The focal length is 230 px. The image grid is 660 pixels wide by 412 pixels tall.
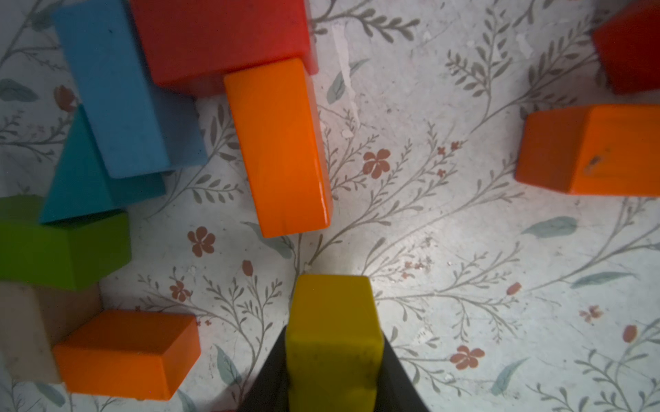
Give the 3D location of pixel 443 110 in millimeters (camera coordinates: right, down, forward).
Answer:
(52, -40, 105)

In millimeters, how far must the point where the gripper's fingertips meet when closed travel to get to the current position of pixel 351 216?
53

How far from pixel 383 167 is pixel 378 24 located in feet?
0.188

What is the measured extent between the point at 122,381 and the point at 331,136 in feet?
0.525

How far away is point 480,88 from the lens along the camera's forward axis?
10.2 cm

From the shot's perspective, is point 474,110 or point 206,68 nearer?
point 206,68

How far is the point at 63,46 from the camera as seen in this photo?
0.084 metres

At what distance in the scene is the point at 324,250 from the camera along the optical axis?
0.125 m

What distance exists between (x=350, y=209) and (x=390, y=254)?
3.1cm

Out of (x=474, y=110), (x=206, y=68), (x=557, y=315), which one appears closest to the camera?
(x=206, y=68)

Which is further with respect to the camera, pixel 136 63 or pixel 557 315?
pixel 557 315

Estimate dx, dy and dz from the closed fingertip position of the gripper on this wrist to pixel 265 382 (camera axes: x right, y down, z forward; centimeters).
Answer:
(-1.8, -0.3, -3.0)

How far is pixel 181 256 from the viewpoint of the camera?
13.1cm

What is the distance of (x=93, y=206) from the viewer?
0.315 ft

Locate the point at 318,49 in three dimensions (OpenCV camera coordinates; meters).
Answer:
(-0.005, -0.065, 0.102)

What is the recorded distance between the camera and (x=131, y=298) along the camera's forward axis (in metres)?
0.141

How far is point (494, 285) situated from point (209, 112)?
0.169 meters

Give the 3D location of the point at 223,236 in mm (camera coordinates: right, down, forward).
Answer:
(-58, 16, 127)

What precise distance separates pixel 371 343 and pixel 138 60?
0.406 feet

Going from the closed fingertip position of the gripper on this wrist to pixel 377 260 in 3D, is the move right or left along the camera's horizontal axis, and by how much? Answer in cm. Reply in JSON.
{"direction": "right", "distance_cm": 2.5}

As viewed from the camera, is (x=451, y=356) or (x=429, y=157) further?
(x=451, y=356)

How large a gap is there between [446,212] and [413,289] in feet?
0.144

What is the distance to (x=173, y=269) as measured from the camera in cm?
13.4

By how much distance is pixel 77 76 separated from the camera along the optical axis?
8.5cm

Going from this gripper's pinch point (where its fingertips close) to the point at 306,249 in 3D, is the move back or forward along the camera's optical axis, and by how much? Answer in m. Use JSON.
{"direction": "forward", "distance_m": 0.030}

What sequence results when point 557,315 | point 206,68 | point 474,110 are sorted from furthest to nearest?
1. point 557,315
2. point 474,110
3. point 206,68

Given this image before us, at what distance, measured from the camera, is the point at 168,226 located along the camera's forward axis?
127mm
